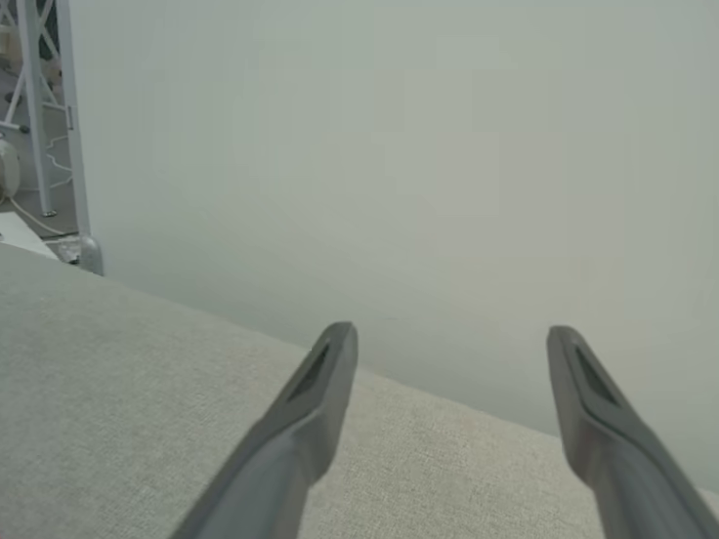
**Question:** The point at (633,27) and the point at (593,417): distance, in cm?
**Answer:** About 45.3 cm.

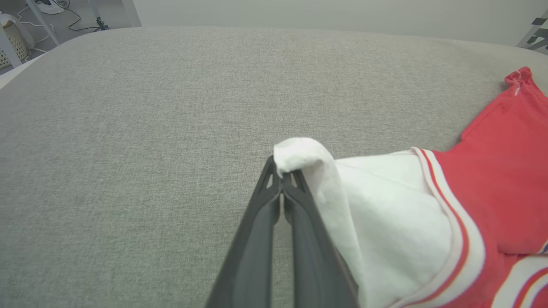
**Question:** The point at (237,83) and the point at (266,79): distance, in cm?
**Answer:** About 3.3 cm.

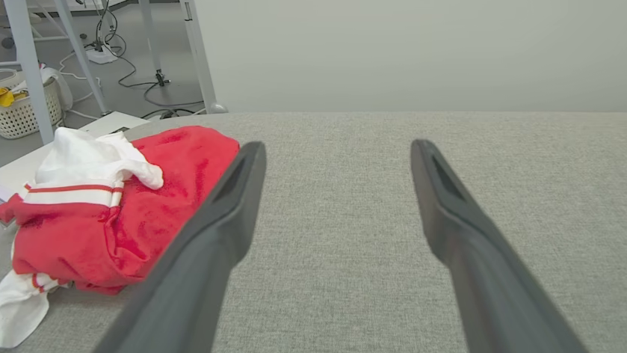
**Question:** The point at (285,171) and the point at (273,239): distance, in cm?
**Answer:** About 8.1 cm.

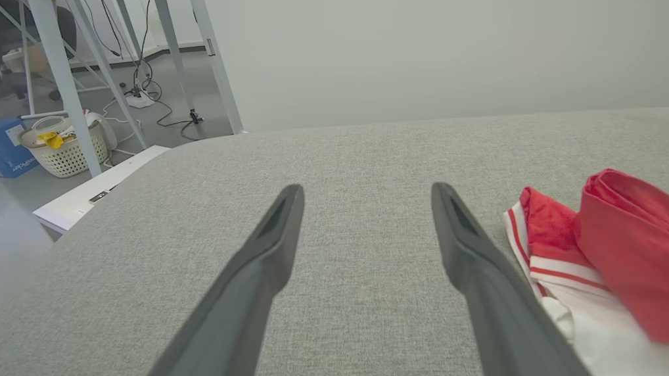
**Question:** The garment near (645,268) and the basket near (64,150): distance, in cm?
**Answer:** About 138.0 cm.

